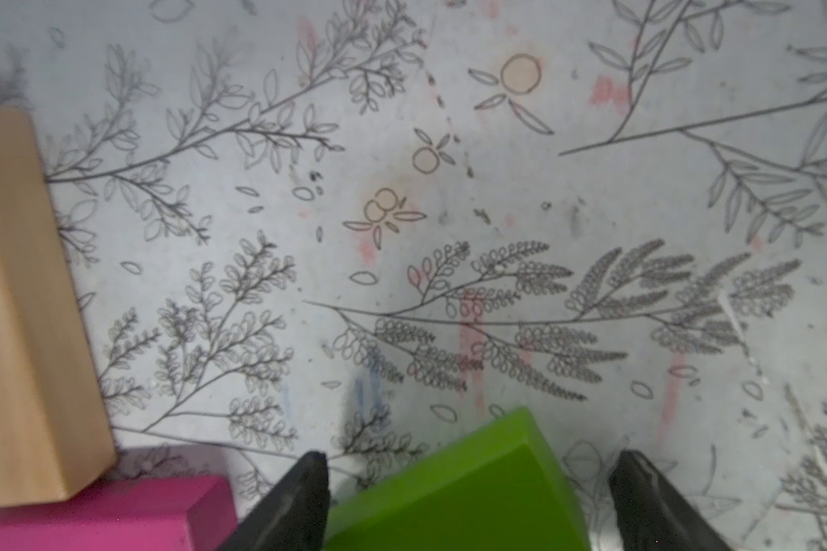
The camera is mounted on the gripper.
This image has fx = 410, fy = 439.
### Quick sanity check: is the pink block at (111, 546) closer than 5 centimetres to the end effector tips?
Nope

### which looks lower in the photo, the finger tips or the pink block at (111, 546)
The pink block at (111, 546)

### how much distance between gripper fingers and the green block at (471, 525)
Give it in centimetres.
1.0 centimetres

